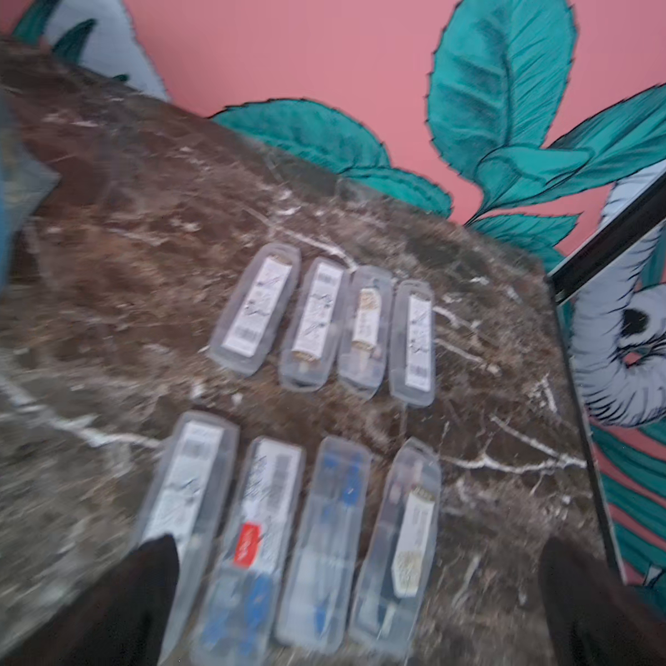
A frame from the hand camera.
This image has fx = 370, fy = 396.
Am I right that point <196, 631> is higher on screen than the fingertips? no
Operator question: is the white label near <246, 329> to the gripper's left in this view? yes
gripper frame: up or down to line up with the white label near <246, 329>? down
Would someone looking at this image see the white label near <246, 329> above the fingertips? yes
